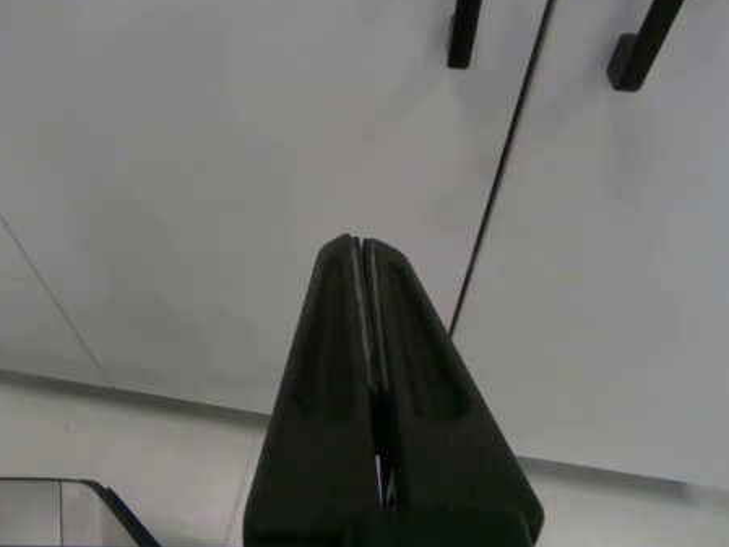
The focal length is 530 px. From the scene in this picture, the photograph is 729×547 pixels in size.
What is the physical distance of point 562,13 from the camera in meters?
0.290

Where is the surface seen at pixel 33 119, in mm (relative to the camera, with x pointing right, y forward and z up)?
(-234, 358, 109)

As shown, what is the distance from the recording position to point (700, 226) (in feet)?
1.323

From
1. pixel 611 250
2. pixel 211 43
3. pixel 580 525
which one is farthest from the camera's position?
pixel 580 525

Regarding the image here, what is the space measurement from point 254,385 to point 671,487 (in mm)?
588

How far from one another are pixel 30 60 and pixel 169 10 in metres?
0.107

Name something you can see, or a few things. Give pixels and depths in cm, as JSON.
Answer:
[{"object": "cabinet doors", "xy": [163, 190], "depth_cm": 40.7}]

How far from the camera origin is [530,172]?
0.374m

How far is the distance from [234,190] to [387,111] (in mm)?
135

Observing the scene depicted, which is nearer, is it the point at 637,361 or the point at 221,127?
the point at 221,127

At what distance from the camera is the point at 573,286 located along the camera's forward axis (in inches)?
18.31

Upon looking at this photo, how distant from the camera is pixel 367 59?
315mm

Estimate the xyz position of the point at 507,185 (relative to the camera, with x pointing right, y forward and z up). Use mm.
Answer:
(100, 385, 61)

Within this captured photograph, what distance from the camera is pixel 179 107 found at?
0.346 m

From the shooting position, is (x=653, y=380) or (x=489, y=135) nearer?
(x=489, y=135)

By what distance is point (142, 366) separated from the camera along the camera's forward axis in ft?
2.112

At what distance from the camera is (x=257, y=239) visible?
17.56 inches

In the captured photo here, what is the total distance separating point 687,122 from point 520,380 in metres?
0.333
